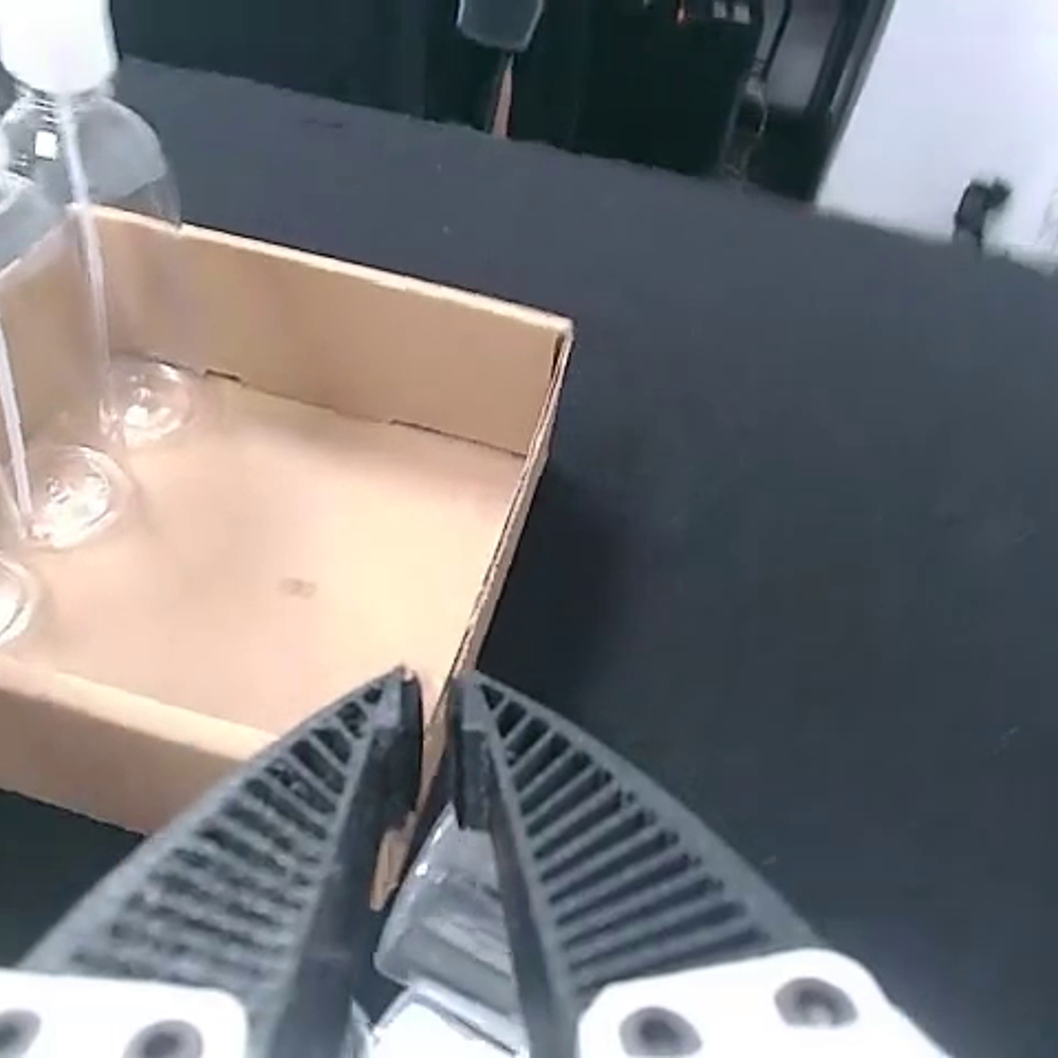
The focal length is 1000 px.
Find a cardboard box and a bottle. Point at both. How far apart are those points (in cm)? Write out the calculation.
Cardboard box: pixel (318, 538), depth ~ 27.8 cm
Bottle: pixel (78, 142), depth ~ 22.9 cm
Gap across the image ~ 10.2 cm
Depth gap = 27.8 - 22.9 = 4.9 cm
Total distance = sqrt(gap across the image**2 + depth gap**2) = sqrt(10.2**2 + 4.9**2) = 11.3 cm
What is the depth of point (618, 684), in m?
0.26
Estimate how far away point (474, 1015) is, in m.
0.20
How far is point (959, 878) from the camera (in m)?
0.23
